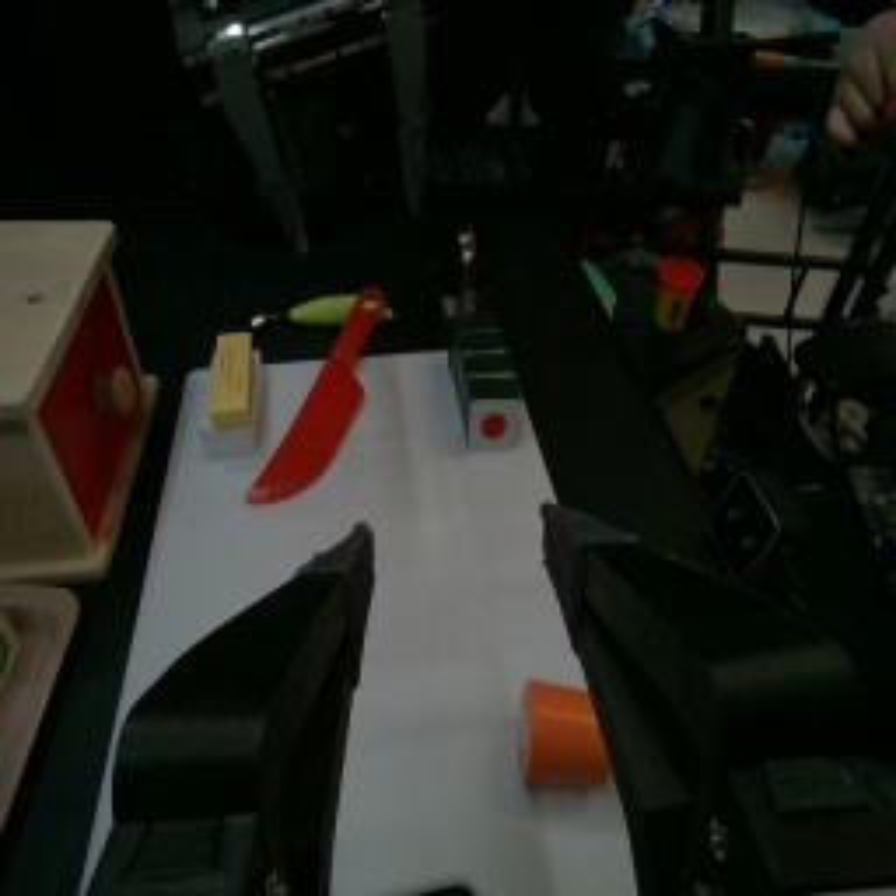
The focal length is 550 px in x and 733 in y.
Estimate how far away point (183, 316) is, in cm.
50.1
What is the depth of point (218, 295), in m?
0.523
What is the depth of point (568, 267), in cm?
59.4
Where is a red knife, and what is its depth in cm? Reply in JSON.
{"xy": [309, 446], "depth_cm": 40.5}
